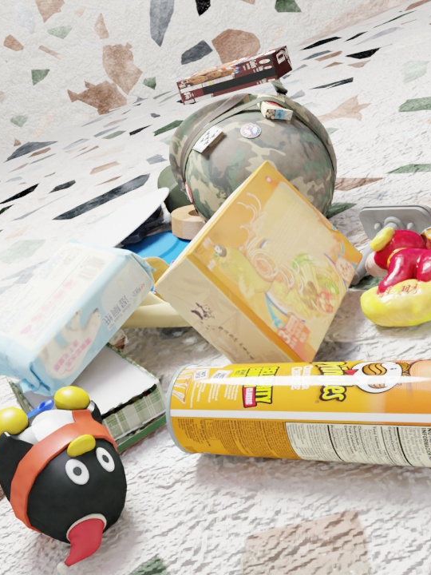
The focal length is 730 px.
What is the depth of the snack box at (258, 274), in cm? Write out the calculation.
Edges: (323, 215), (209, 343)
Actual span across the line of sight ~ 16.6 cm
Span in pixels = sqrt((323 - 209)**2 + (343 - 215)**2) = 171 px
Depth = focal length * actual span / span in pixels = 730 * 16.6 / 171 = 70.9 cm
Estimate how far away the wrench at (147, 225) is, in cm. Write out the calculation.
Edges: (122, 247), (164, 207)
Actual span across the line of sight ~ 9.5 cm
Span in pixels = sqrt((164 - 122)**2 + (247 - 207)**2) = 58 px
Depth = focal length * actual span / span in pixels = 730 * 9.5 / 58 = 119.6 cm
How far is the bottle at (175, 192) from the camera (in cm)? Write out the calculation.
Edges: (165, 167), (184, 206)
Actual span across the line of sight ~ 7.6 cm
Span in pixels = sqrt((184 - 165)**2 + (206 - 167)**2) = 43 px
Depth = focal length * actual span / span in pixels = 730 * 7.6 / 43 = 129.0 cm
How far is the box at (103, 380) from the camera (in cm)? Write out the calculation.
Edges: (25, 412), (144, 368)
Actual span across the line of sight ~ 12.8 cm
Span in pixels = sqrt((144 - 25)**2 + (412 - 368)**2) = 127 px
Depth = focal length * actual span / span in pixels = 730 * 12.8 / 127 = 73.6 cm
